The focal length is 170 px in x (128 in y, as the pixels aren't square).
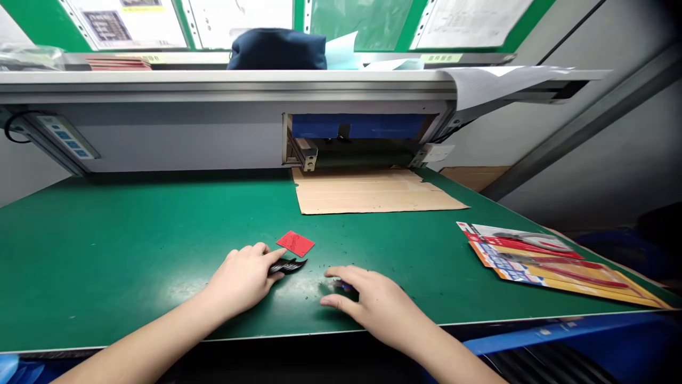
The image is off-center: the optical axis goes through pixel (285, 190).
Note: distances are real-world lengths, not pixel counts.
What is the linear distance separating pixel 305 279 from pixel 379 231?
24.1 cm

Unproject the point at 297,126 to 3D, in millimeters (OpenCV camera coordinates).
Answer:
(45, -314, 622)

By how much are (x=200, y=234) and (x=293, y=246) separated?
0.24m

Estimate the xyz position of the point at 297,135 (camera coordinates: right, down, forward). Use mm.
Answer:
(45, -281, 650)

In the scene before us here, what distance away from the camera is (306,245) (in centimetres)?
38.0

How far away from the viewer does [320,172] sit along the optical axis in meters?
0.68

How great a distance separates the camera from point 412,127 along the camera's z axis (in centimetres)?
62.6

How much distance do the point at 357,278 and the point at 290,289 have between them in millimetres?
134

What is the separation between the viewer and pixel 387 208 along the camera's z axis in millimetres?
492

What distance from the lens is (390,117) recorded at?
0.60 metres

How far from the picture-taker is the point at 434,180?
64.2 cm

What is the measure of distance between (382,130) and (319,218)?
51.7 centimetres

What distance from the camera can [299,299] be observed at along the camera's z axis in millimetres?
287

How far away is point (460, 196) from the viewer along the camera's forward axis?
1.781 feet

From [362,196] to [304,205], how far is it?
0.642 feet

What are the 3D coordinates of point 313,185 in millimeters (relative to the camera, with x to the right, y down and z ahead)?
(97, -22, 598)

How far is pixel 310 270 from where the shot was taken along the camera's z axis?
330 millimetres
